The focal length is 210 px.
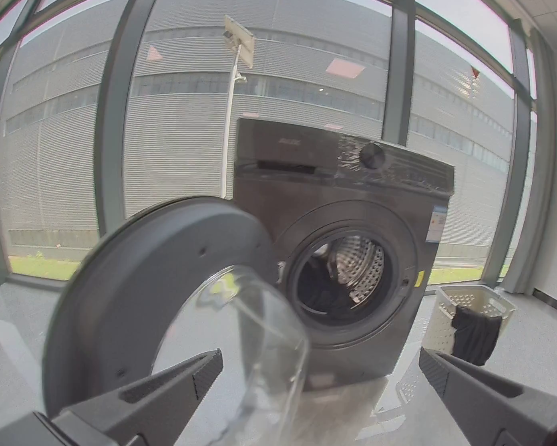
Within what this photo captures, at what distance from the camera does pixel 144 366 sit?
133 millimetres

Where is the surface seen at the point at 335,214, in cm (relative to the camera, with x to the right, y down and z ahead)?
(13.0, -2.2, 46.7)

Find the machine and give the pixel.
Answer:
[348, 255]

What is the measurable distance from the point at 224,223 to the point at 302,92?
100.8 centimetres

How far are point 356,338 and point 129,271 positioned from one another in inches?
25.14

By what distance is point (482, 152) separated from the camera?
1.094 m

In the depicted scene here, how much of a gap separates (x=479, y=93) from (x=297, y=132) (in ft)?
5.717

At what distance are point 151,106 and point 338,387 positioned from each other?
1531mm

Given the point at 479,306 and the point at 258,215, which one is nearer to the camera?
the point at 258,215

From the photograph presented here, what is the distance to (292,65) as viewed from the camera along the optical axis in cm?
94.2

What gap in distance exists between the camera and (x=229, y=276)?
0.256m

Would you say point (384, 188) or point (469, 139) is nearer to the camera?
point (384, 188)

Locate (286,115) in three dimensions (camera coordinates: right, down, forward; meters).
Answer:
(0.029, -0.538, 0.999)

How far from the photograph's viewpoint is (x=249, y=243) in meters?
0.298

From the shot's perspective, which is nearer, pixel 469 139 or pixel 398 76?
pixel 398 76

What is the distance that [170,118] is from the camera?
0.974m

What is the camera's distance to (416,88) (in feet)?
3.146

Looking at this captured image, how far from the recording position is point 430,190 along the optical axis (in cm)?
45.8
